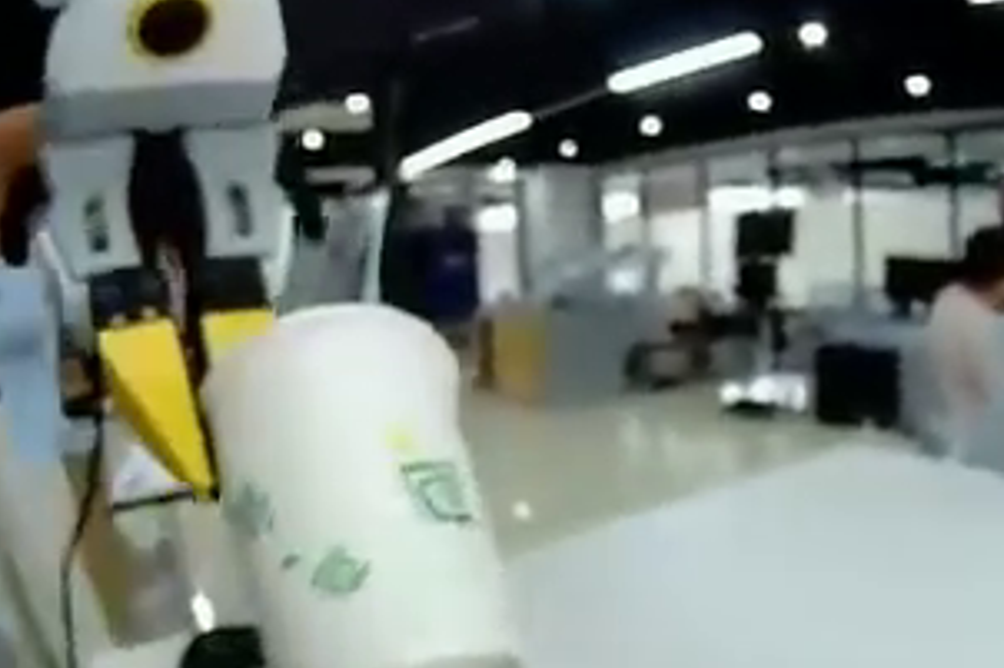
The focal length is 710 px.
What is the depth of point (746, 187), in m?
5.655
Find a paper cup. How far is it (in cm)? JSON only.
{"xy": [347, 486], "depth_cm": 13.9}
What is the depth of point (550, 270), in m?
5.958
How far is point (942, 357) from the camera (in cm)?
199.7
